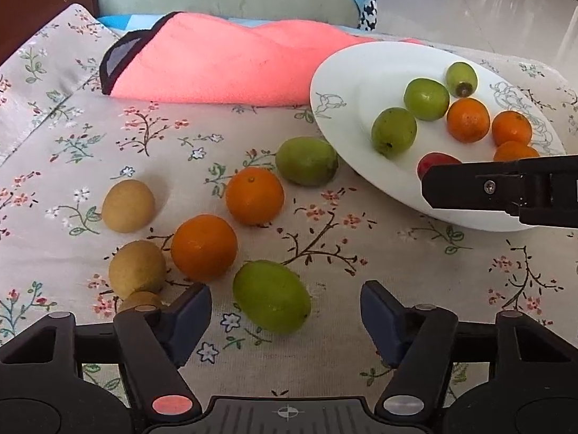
Exceeds 70 millimetres in width: the green fruit @ 269,293? Answer yes or no.
No.
what depth is the pink towel at
[millimetres]
281 millimetres.
From where this photo was taken, how far away is the green fruit @ 269,293 in millimetres?
163 millimetres.
How far apart are the pink towel @ 193,57 and the plate @ 360,81 in real space, point to point in millimetres?
130 millimetres.
I'd like the distance from the camera to the plate. [millimetres]
295 millimetres.
